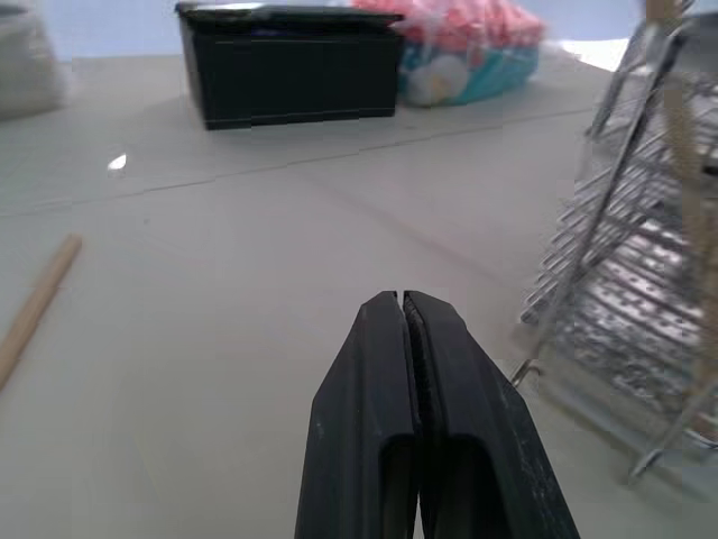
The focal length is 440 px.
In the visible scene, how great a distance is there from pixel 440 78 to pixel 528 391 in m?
0.365

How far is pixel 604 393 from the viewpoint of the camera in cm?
19.3

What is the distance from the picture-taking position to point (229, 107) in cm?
40.5

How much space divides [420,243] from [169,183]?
0.623 feet

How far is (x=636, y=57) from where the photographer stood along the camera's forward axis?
0.117 m

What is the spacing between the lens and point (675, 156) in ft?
0.430

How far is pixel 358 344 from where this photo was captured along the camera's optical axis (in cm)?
7.5

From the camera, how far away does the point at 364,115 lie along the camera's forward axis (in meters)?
0.451

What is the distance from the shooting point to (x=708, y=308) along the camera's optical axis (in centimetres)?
14.5

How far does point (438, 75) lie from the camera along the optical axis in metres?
0.455

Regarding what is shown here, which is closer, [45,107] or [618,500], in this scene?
[618,500]

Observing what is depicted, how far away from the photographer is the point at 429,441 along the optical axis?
2.45 inches

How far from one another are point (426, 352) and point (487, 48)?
18.78 inches

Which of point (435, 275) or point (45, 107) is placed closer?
point (435, 275)

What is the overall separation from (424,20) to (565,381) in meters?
0.403

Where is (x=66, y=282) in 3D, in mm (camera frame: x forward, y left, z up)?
(234, 155, -5)

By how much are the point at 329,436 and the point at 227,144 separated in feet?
1.228

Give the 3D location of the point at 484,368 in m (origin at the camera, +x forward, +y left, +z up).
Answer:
(0.070, -0.020, -0.015)

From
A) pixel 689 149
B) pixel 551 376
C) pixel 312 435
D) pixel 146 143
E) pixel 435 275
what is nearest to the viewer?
pixel 312 435

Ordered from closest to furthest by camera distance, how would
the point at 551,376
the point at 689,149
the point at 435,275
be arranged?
the point at 689,149
the point at 551,376
the point at 435,275

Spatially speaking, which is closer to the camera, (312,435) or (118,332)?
(312,435)

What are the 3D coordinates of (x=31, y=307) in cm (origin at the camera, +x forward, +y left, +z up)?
(21.8, 16.2, -1.6)
